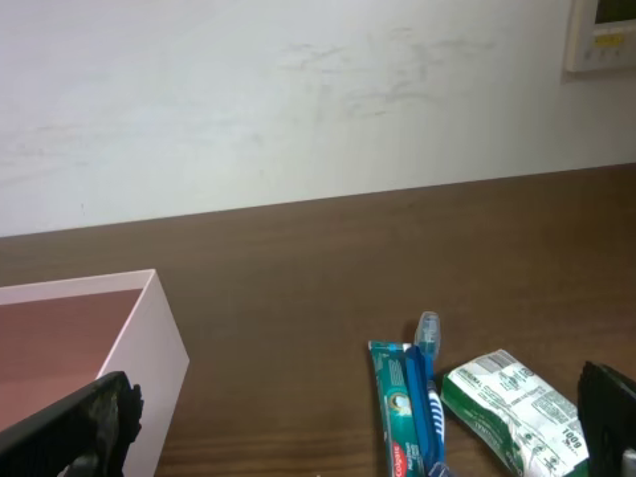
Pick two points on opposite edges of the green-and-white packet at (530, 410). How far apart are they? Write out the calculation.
True span ≈ 5.1 cm
Opposite edges: (493, 448), (553, 388)
Span in pixels = √((553 - 493)² + (448 - 388)²) = 85 px
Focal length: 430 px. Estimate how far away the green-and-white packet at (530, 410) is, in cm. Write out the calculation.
Distance = focal length · true span / span in pixels = 430 · 5.1 / 85 = 25.8 cm
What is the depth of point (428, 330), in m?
0.331
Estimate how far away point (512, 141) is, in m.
0.605
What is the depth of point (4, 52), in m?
0.515
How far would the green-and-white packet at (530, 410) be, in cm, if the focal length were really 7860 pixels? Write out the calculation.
Distance = focal length · true span / span in pixels = 7860 · 5.1 / 85 = 471.6 cm
